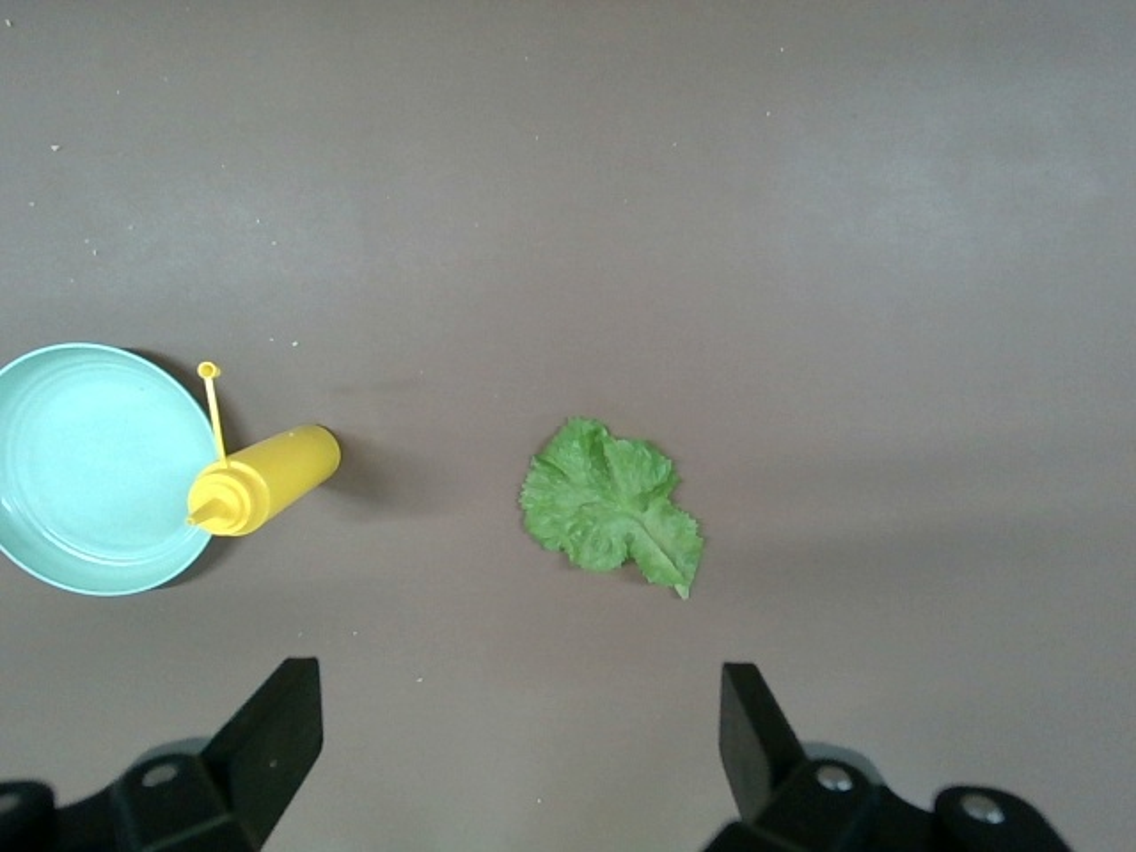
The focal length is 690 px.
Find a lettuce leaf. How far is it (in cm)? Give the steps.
Position in the image: (597, 489)
Edges: (529, 471), (702, 537)
Size in the image = √((702 - 529)² + (537 - 471)²) = 185 px
True size ≈ 14.8 cm
Depth = focal length · true size / size in the image = 690 · 14.8 / 185 = 55.2 cm
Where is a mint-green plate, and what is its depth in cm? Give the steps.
Position in the image: (103, 439)
Edges: (107, 347), (107, 595)
Size in the image = 595 - 347 = 248 px
True size ≈ 19.6 cm
Depth = focal length · true size / size in the image = 690 · 19.6 / 248 = 54.5 cm
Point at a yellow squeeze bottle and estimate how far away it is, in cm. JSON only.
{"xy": [254, 483], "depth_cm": 40.8}
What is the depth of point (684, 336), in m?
0.533
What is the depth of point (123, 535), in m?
0.549
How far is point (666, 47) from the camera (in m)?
0.500
